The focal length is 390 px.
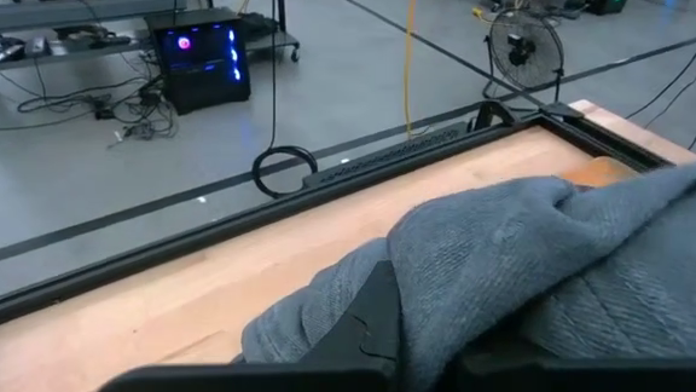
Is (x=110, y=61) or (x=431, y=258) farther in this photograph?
(x=110, y=61)

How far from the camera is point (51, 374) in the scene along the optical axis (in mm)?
348

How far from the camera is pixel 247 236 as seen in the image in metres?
0.479

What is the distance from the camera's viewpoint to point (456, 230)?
0.273ft

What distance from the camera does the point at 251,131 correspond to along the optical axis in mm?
2255

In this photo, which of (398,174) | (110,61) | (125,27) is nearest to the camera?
(398,174)

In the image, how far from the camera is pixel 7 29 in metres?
1.973

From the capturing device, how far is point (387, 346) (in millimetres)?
62

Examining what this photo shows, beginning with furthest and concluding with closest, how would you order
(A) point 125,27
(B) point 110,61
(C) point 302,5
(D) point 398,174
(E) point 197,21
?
(C) point 302,5 > (B) point 110,61 > (A) point 125,27 > (E) point 197,21 > (D) point 398,174

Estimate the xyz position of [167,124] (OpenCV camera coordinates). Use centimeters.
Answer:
(-102.2, -40.6, 225.1)

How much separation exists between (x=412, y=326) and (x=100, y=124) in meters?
2.594

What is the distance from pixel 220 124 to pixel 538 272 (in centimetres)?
239.0

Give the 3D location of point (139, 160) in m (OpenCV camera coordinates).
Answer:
(-1.047, -0.178, 1.995)

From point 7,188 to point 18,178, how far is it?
0.231ft

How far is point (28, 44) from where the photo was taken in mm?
2272

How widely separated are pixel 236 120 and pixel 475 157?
193.7 centimetres

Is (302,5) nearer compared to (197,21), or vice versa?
(197,21)

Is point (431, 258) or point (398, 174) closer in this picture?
point (431, 258)

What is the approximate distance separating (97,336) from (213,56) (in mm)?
2205

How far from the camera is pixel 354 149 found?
2164mm

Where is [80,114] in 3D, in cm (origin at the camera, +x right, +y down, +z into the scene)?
(-153.2, -46.6, 228.4)

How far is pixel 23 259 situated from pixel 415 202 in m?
1.647

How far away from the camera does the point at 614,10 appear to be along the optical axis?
172.51 inches
